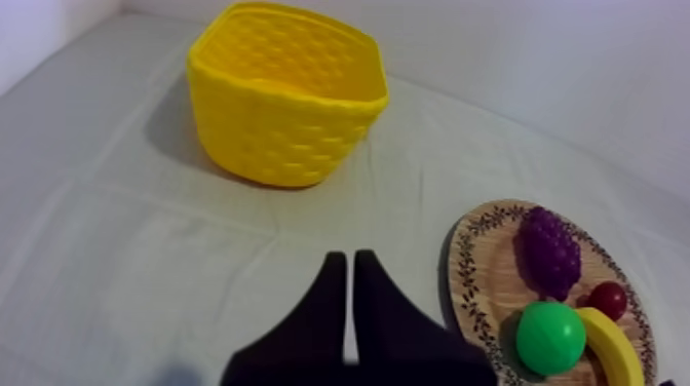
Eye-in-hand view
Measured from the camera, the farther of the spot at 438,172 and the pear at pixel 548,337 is the spot at 438,172.
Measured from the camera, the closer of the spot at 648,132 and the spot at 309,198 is the spot at 309,198.
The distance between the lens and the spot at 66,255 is 27.5 centimeters.
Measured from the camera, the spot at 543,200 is 53.7 centimeters away.
